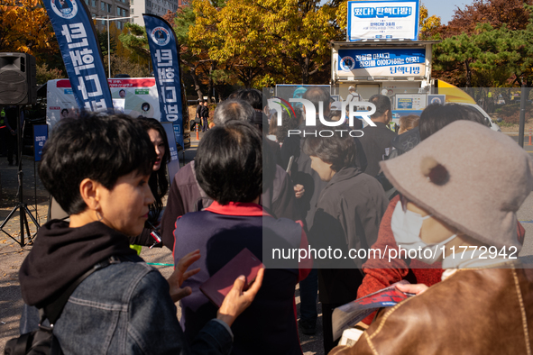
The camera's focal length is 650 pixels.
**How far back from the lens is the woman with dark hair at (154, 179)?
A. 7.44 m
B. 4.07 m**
B.

